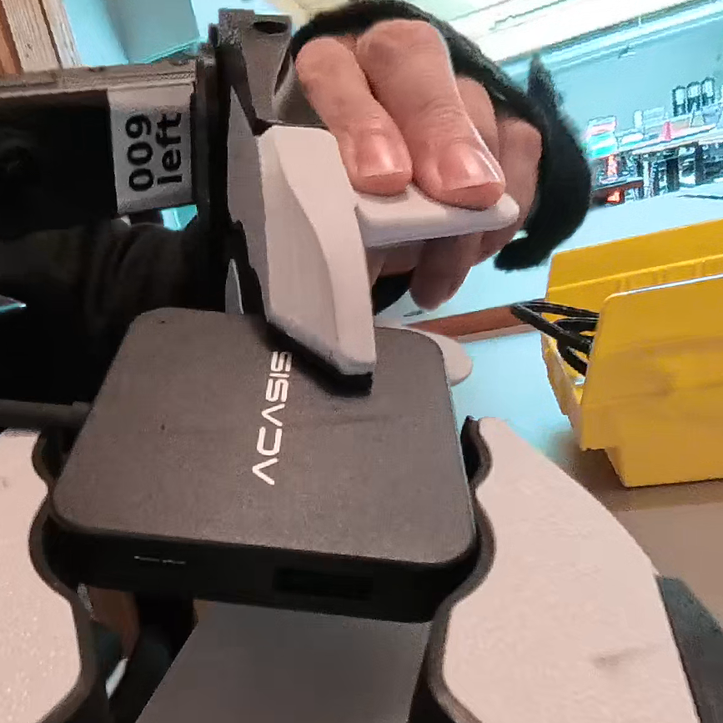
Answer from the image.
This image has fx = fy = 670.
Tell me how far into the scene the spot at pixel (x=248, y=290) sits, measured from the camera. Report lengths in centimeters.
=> Around 17.5 cm
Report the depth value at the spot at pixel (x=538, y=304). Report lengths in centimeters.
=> Around 50.8 cm
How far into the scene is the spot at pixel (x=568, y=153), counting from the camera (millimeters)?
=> Around 222 mm
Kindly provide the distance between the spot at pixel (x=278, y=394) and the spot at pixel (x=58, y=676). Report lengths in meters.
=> Around 0.058 m
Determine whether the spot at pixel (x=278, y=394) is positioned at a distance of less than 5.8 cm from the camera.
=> Nope
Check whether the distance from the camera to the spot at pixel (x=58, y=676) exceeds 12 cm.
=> Nope
